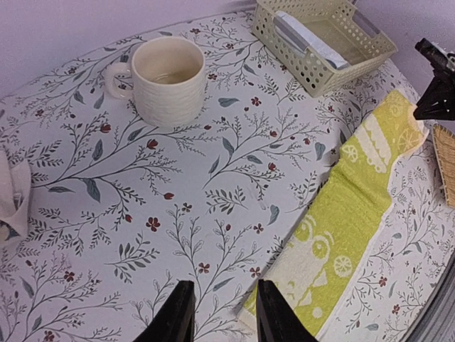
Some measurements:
Input: Is the towel at x=313, y=271 positioned to the left or right of the gripper in this frame?
Output: Right, no doubt.
Input: Given the wrist camera frame, should the end effector be moved up or down to point directly at the cup?
Output: Should be up.
Input: remaining fingertip advance to the towel at x=313, y=271? A rough figure will do.
Output: About 135 millimeters.
Input: How far is the cup displaced sideways from the gripper fingers? A rough figure will do.
Output: 85 millimeters to the left, roughly.
Input: What's the approach-axis offset to the cup from the fingertips? A rough figure will do.
Output: 288 millimeters ahead.
